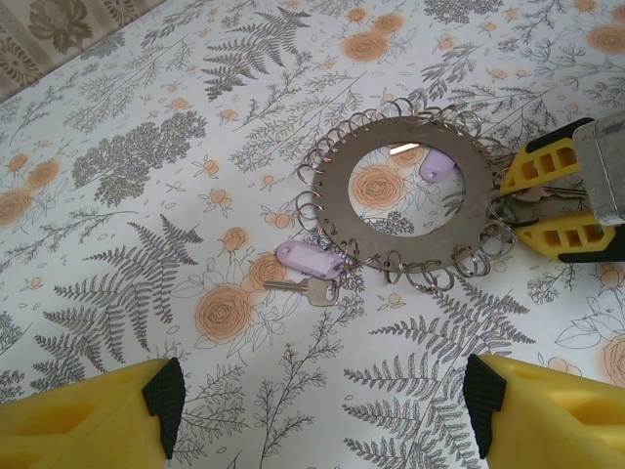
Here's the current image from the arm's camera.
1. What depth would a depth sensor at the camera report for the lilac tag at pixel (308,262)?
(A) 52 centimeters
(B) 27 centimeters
B
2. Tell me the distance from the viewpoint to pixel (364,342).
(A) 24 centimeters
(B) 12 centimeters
A
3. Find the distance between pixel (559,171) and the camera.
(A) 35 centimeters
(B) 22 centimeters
B
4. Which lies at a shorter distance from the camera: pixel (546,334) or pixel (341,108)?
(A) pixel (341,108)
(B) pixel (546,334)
B
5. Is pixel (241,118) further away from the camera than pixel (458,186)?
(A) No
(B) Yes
B
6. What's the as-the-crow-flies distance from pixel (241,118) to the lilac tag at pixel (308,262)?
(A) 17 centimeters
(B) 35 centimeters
A
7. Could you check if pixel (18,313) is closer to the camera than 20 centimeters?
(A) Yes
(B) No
B
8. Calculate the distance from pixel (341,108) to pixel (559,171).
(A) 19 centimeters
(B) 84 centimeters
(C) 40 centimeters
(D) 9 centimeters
A
